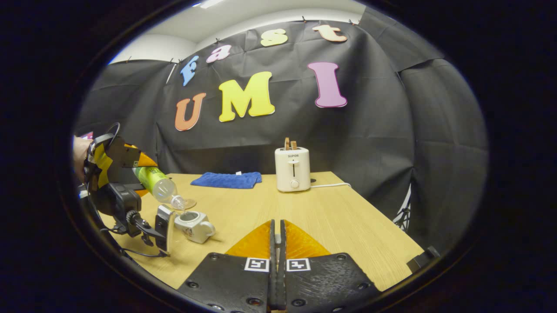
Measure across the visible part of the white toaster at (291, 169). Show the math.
Physical size ≈ 12.2 cm
Opposite edges: (276, 170), (309, 168)
Size in the image = √((309 - 276)² + (170 - 168)²) = 33 px
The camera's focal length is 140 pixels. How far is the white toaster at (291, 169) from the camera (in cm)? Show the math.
Distance from the camera = focal length × physical size / size in the image = 140 × 12.2 / 33 = 51.8 cm
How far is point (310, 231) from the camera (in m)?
0.27
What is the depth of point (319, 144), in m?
0.72
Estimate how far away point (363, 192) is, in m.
0.70
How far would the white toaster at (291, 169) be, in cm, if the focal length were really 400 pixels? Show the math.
Distance from the camera = focal length × physical size / size in the image = 400 × 12.2 / 33 = 147.9 cm
